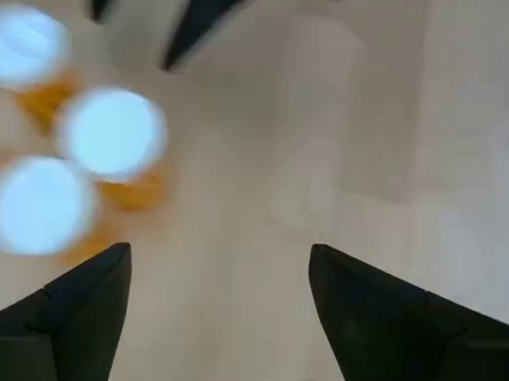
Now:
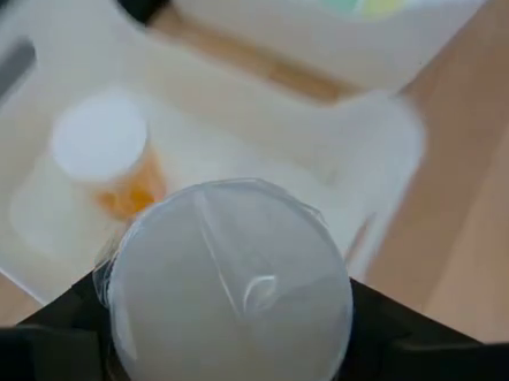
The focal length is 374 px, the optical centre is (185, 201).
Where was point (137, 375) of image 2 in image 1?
on the gripper
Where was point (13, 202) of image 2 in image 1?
out of view
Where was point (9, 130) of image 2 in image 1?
out of view
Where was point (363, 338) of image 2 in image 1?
on the gripper
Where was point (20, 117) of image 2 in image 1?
out of view
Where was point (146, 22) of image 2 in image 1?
out of view
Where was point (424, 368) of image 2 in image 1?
on the gripper
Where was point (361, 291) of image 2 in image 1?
on the gripper
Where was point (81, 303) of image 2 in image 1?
on the gripper
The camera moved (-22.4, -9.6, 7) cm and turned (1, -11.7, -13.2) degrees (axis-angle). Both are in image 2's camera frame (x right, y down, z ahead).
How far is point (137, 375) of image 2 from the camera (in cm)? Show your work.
Same point in image 1: it moves with the camera, so can't triangulate
Depth ≈ 6.5 cm
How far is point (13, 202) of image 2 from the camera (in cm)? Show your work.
Same point in image 1: out of view, so can't triangulate
Depth ≈ 22.2 cm
